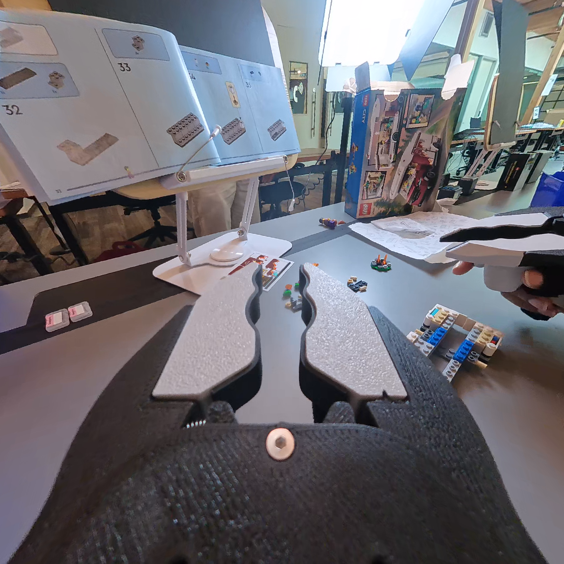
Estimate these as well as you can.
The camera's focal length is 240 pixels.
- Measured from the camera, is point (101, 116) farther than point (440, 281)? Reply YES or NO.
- NO
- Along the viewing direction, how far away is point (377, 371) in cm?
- Around 6.9 centimeters
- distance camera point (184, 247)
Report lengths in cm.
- Around 38.2 centimeters
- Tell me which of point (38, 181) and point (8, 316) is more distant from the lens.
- Point (8, 316)
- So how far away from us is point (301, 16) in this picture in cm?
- Around 400.8 centimeters
